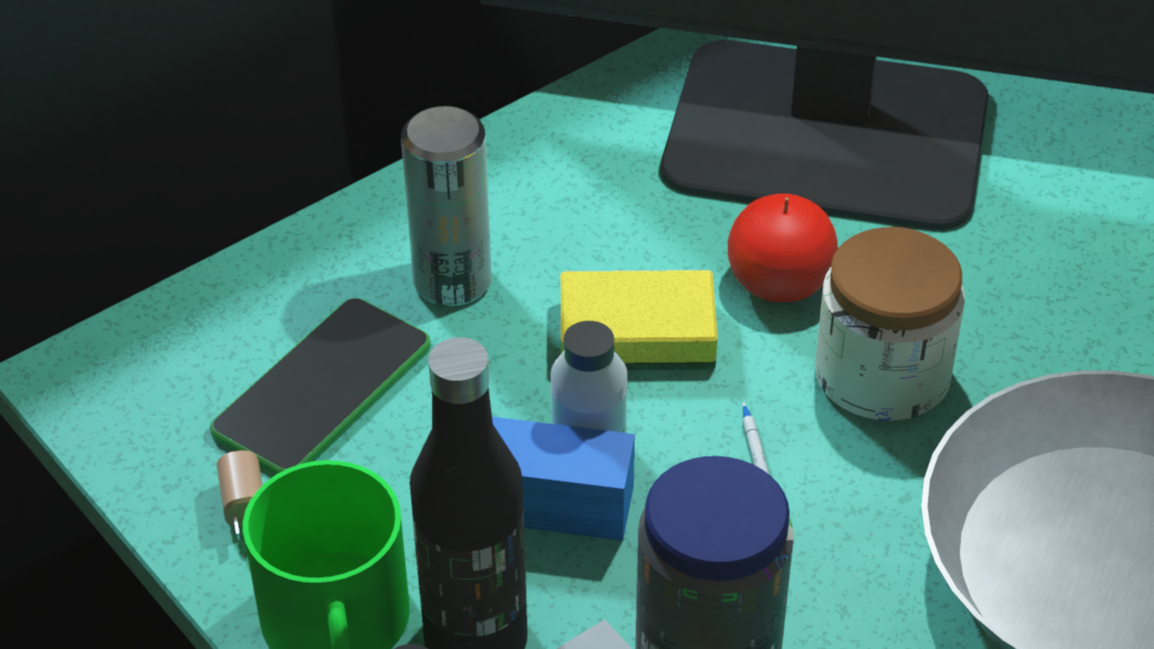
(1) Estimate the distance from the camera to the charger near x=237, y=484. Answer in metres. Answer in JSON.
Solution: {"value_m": 1.28}
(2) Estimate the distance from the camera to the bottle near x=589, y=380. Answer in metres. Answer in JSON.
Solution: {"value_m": 1.27}
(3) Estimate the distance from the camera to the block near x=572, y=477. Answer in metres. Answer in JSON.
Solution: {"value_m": 1.26}
